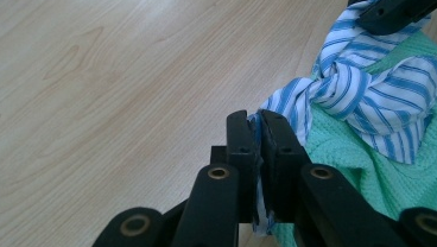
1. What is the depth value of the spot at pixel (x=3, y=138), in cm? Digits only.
18.2
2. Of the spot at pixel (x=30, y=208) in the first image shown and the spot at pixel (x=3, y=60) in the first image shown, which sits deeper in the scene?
spot at pixel (x=3, y=60) in the first image shown
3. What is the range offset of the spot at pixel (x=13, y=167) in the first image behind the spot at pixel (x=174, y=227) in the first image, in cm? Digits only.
10.7
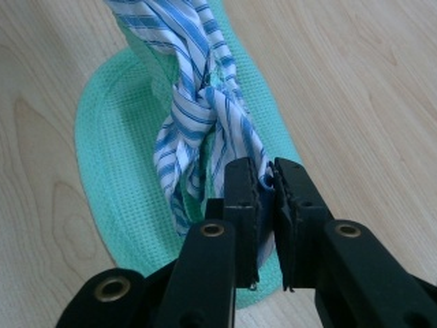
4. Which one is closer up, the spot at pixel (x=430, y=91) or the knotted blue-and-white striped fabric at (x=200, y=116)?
knotted blue-and-white striped fabric at (x=200, y=116)
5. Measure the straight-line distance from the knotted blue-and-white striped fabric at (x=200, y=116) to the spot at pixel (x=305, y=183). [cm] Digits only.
3.9
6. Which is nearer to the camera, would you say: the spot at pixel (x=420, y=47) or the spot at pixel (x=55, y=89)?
spot at pixel (x=55, y=89)
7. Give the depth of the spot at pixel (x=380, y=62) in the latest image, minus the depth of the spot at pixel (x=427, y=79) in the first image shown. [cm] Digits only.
12.2
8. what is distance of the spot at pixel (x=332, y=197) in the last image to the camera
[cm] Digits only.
19.0
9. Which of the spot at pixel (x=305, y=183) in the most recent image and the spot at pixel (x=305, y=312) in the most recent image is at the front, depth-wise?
spot at pixel (x=305, y=183) in the most recent image
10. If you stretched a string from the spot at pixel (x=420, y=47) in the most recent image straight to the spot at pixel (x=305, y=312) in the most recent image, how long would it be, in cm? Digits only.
26.4
